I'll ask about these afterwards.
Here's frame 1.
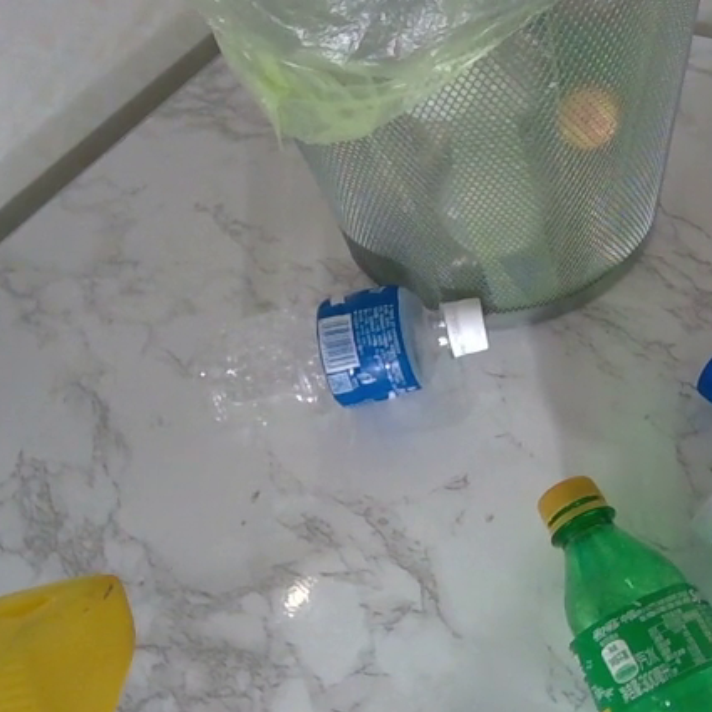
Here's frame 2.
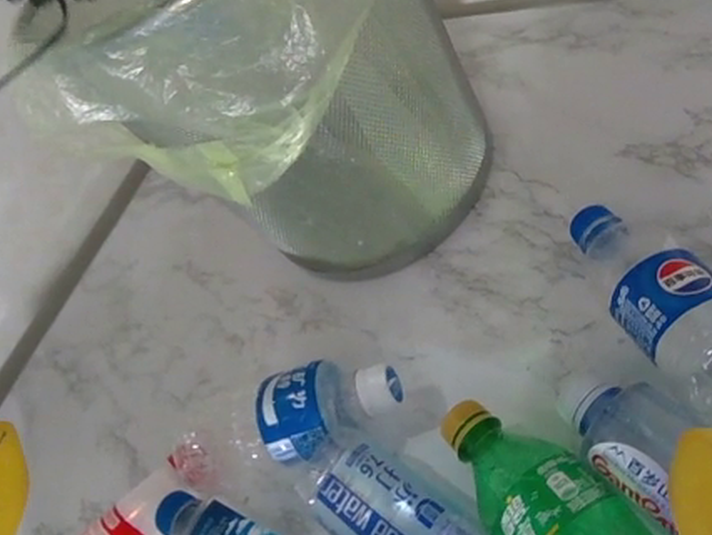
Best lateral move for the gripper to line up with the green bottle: right.
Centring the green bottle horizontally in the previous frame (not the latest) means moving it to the left.
